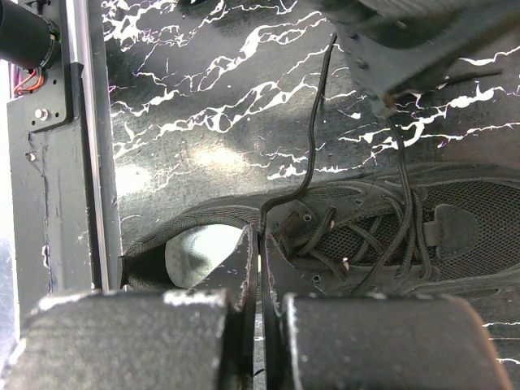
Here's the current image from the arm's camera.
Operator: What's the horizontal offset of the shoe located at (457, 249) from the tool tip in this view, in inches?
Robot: right 4.2 inches
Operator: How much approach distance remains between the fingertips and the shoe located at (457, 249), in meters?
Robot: roughly 0.007 meters
